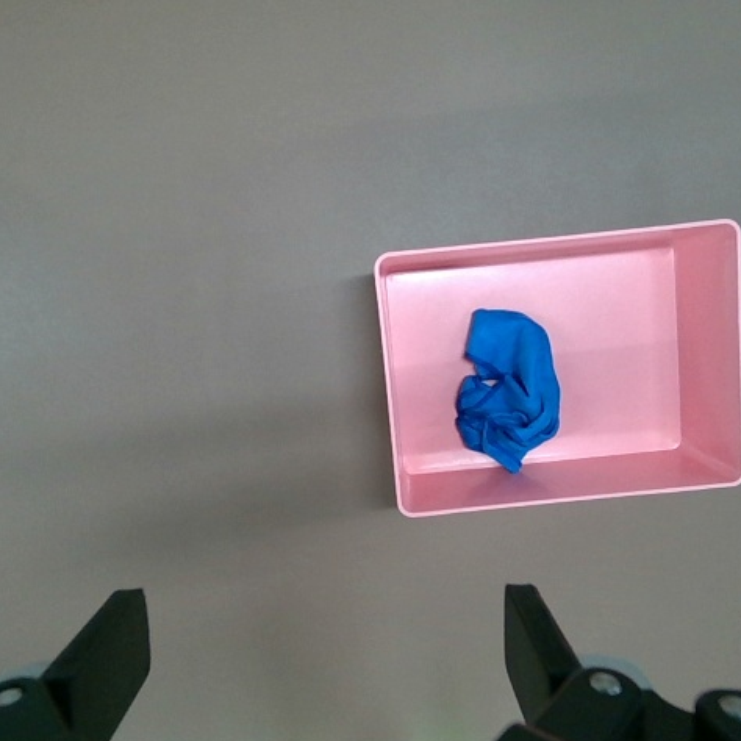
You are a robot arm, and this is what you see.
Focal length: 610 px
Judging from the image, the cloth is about 16.3 cm long.
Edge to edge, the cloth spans 9.9 cm.
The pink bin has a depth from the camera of 62.6 cm.
